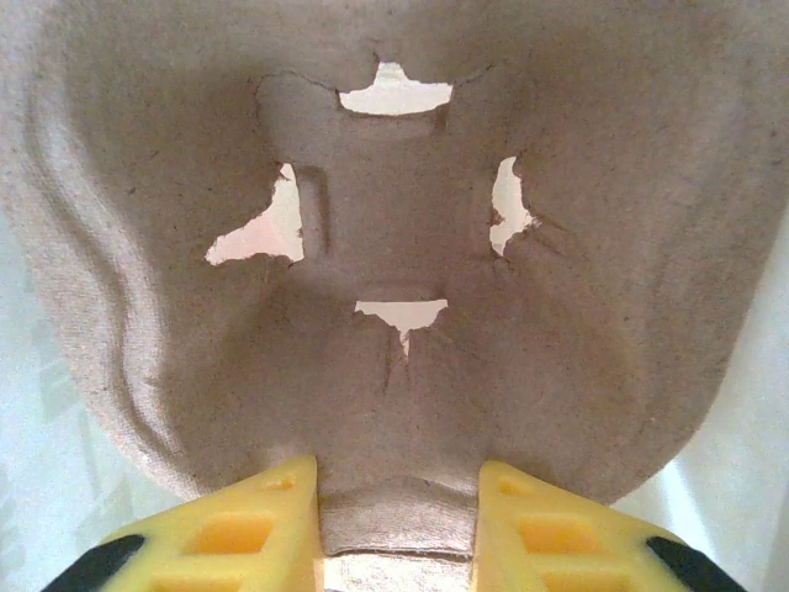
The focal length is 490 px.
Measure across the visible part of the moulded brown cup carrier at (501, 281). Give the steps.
Physical size ≈ 11.0 cm
Edge pixels: (35, 281), (757, 281)
Apparent size = 757 − 35 = 722 px
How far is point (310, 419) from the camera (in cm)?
9.8
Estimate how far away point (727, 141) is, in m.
0.068
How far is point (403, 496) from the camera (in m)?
0.086
